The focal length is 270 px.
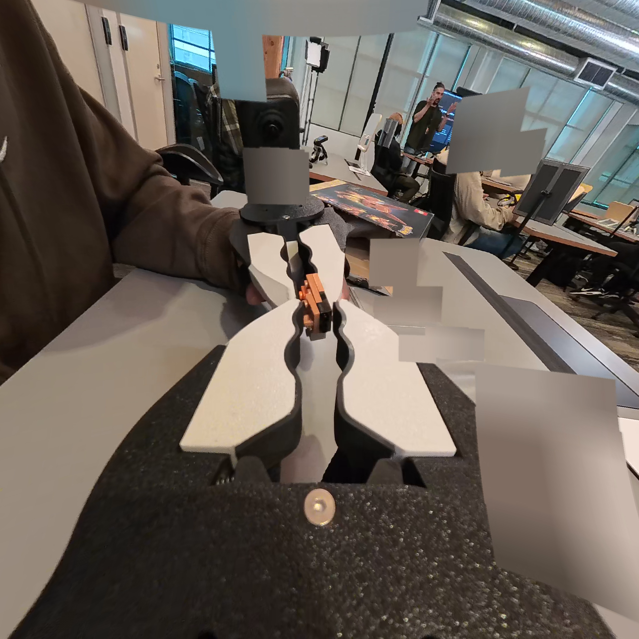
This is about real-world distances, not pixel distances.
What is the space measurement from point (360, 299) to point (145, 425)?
34.9 cm

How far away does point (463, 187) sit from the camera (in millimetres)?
1889

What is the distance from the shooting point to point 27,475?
0.514ft

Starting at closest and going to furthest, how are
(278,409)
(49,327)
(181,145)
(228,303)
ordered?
(278,409), (49,327), (228,303), (181,145)

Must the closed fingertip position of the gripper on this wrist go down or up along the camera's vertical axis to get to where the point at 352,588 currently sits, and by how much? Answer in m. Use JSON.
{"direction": "down", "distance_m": 0.049}

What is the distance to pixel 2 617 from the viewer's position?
118 millimetres

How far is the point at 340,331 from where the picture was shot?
104mm

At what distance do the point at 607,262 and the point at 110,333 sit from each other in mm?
4502

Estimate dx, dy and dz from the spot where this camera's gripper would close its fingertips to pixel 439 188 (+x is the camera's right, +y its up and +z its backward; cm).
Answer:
(95.4, 103.0, -198.6)

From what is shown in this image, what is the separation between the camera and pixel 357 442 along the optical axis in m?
0.071

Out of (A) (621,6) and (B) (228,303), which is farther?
(A) (621,6)

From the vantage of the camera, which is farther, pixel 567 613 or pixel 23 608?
pixel 23 608

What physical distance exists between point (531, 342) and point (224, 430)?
0.504 metres

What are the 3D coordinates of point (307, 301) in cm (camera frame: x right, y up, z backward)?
(-0.7, 1.0, -14.4)

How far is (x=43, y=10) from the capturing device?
166.8 cm

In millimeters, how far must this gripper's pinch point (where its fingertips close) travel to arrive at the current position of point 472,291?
490

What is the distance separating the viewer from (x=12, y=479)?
154 mm

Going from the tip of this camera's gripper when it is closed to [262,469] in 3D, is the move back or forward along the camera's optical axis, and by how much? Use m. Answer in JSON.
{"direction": "back", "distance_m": 0.086}

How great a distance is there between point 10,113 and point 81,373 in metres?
0.194

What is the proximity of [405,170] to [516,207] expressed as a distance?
10.417 ft

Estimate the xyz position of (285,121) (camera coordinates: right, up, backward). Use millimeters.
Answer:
(-25, 145, -196)

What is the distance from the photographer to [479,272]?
621mm

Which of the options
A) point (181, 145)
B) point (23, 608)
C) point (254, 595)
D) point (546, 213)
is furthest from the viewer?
point (546, 213)

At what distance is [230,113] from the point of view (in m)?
1.603

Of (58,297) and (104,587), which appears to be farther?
(58,297)

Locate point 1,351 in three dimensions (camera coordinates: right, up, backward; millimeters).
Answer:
(-233, -23, -197)

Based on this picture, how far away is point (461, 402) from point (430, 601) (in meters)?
0.047
